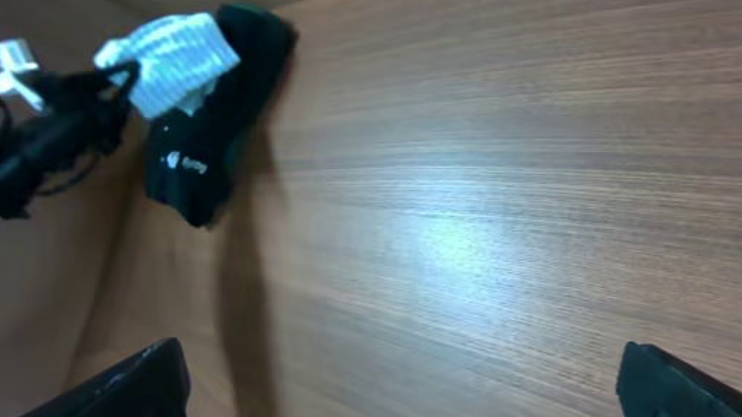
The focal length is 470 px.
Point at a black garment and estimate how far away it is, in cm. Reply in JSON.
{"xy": [192, 141], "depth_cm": 61.6}
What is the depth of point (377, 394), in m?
0.404
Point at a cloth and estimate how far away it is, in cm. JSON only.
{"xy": [178, 47], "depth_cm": 56.0}
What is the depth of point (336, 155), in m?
0.520
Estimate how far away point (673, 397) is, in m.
0.077
